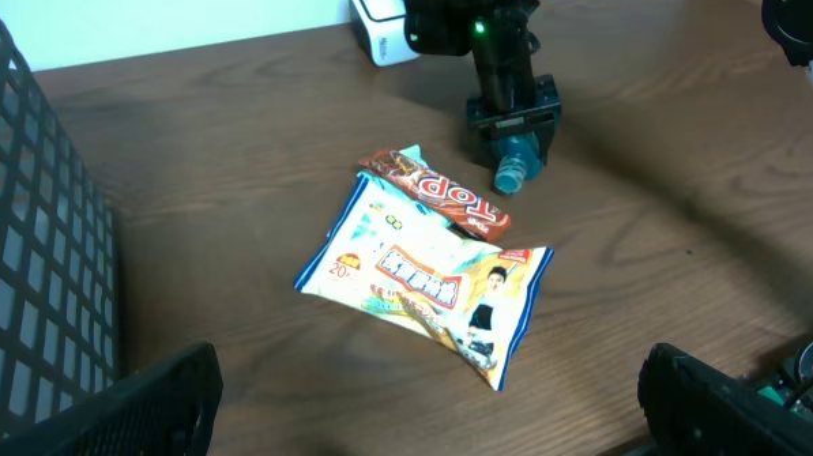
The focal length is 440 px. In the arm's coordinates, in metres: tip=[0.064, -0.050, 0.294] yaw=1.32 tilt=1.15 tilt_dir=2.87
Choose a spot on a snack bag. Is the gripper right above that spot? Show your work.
Snack bag: pixel (440, 283)
Spot straight below the gripper: below the picture
Error right in the picture ≈ 0.029 m
Error up in the picture ≈ 0.182 m
Picture right, in the arm's axes = (cos(yaw), sin(yaw)) = (cos(1.32), sin(1.32)) = (0.248, 0.969)
Picture up, in the arm's axes = (-sin(yaw), cos(yaw)) = (-0.969, 0.248)
Move = error right * picture right + error up * picture up = 0.029 * (0.248, 0.969) + 0.182 * (-0.969, 0.248) = (-0.169, 0.073) m
Target = tip + move = (0.064, -0.050) + (-0.169, 0.073) = (-0.105, 0.023) m
Distance to move = sqrt((-0.169)^2 + 0.073^2) = 0.184 m
Lined up (within 0.02 m)? 0.184 >= 0.02, so no
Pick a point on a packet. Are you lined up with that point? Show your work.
Packet: pixel (428, 185)
Spot straight below the gripper: below the picture
Error right in the picture ≈ 0.016 m
Error up in the picture ≈ 0.297 m
Picture right, in the arm's axes = (cos(yaw), sin(yaw)) = (cos(1.32), sin(1.32)) = (0.248, 0.969)
Picture up, in the arm's axes = (-sin(yaw), cos(yaw)) = (-0.969, 0.248)
Move = error right * picture right + error up * picture up = 0.016 * (0.248, 0.969) + 0.297 * (-0.969, 0.248) = (-0.284, 0.089) m
Target = tip + move = (0.064, -0.050) + (-0.284, 0.089) = (-0.220, 0.039) m
Distance to move = sqrt((-0.284)^2 + 0.089^2) = 0.298 m
Lined up (within 0.02 m)? 0.298 >= 0.02, so no
